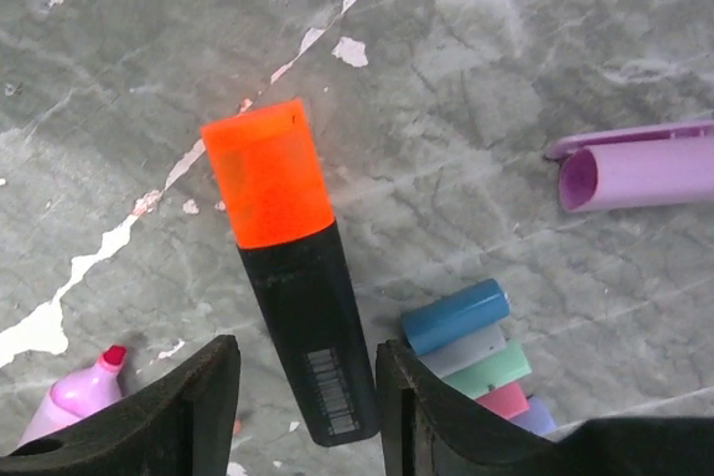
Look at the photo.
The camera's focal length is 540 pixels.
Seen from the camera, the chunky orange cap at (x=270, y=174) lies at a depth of 129 mm.
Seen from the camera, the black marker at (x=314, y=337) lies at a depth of 149 mm.
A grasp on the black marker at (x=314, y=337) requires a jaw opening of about 26 mm.
